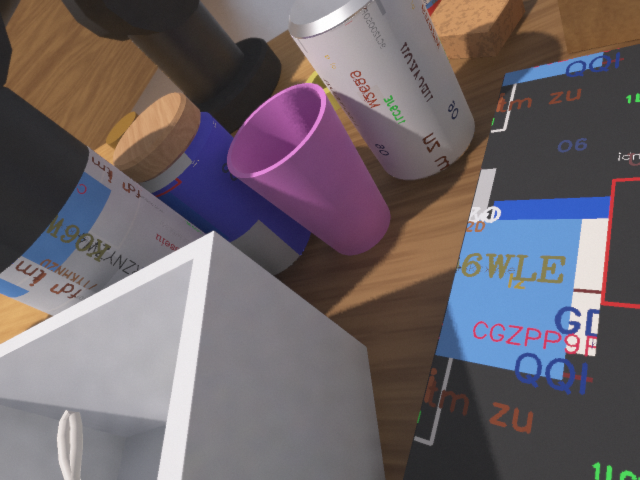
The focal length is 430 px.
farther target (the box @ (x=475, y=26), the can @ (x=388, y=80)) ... the box
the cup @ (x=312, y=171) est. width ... 2.2in
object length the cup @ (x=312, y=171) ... 4.1in
